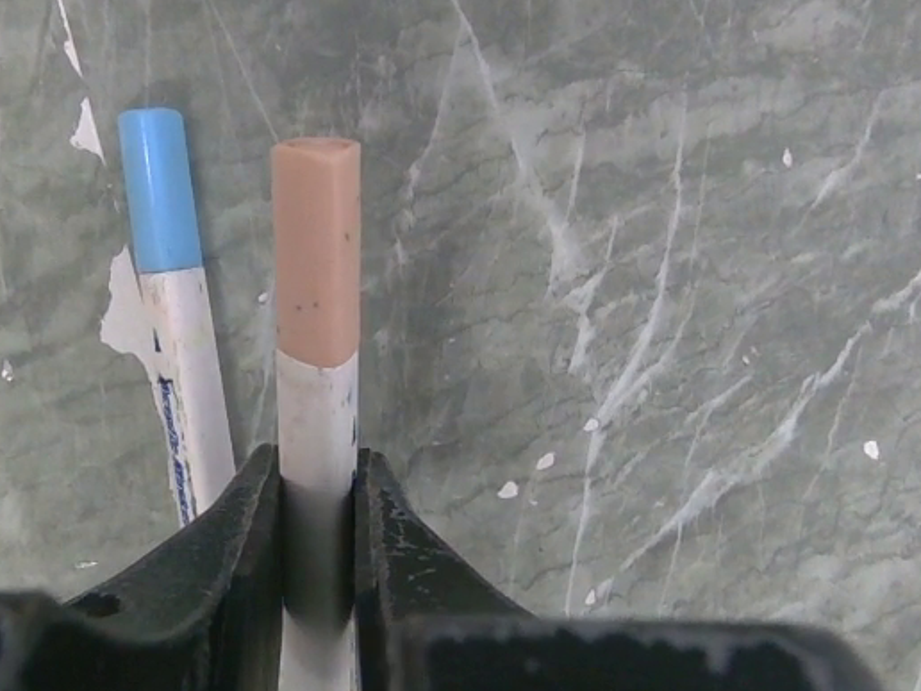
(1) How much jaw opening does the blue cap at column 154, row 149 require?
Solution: About 1.2cm
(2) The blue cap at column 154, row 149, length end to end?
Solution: About 3.0cm
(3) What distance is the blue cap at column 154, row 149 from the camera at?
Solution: About 14.5cm
